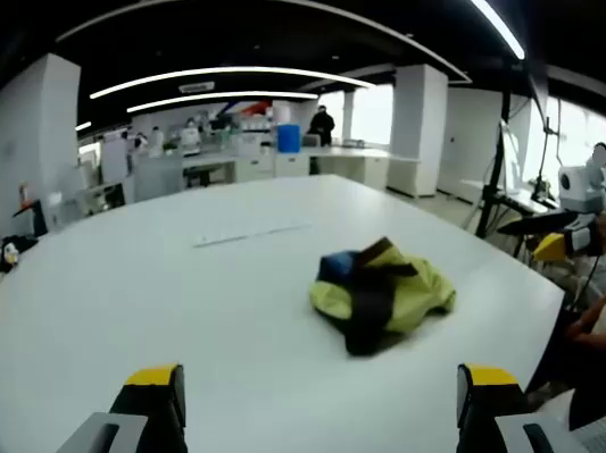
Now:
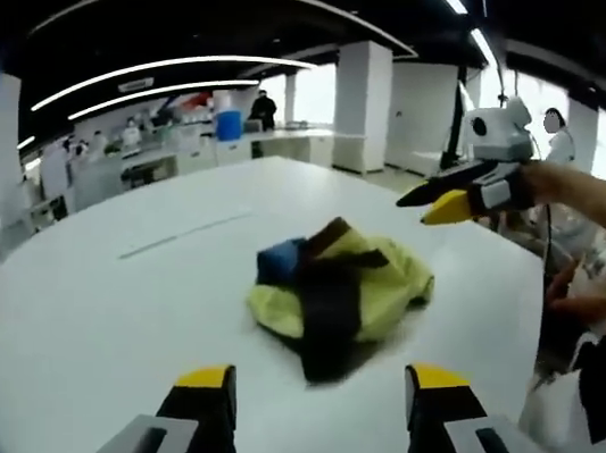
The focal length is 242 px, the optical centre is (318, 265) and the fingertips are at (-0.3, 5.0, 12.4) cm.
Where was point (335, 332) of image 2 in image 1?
[372, 319]
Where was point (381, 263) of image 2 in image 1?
[412, 274]
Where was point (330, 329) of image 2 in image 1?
[368, 317]
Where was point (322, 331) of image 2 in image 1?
[362, 318]
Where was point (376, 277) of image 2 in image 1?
[408, 284]
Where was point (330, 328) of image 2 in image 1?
[369, 316]
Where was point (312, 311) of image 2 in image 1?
[358, 303]
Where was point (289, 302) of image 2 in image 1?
[342, 295]
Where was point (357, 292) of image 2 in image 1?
[392, 293]
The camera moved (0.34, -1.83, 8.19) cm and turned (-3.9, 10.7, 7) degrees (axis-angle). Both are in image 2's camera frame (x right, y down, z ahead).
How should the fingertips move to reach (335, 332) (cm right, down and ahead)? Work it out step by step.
In image 1: (372, 319)
Lens distortion: small
With the camera's turn undone = (372, 319) rotated by (3.9, -10.7, -7) degrees = (331, 297)
Shift in y = 297 - 332 = -35 px
Pixels from centre = 297 - 265 = 32 px
Depth = (focal length × move down - pixels from centre × move ahead) / shift = (242 × (-1.83) - 32 × 8.19) / (-35) = (-442.86 - 262.08) / (-35) = -704.94 / (-35) = 20.1 cm
Right of the camera ≈ 1.5 cm
Down from the camera ≈ 5.7 cm
Offset = (right, down, depth) - fingertips = (1.5, 5.7, 20.1) - (-0.3, 5.0, 12.4) = (1.8, 0.7, 7.7) cm
Is that point where the fingertips would close? no
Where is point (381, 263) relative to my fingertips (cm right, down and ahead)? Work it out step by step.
In image 1: (412, 274)
Lens distortion: too large to triangulate
Depth by eye ≈ 22.2 cm
Right of the camera = (x - centre x) × depth / focal length = (381 - 318) × 22.2 / 242 = 5.8 cm
Down from the camera = (y - centre y) × depth / focal length = (263 - 265) × 22.2 / 242 = -0.2 cm
Offset = (right, down, depth) - fingertips = (5.8, -0.2, 22.2) - (-0.3, 5.0, 12.4) = (6.1, -5.2, 9.8) cm
Is that point where the fingertips would close? no
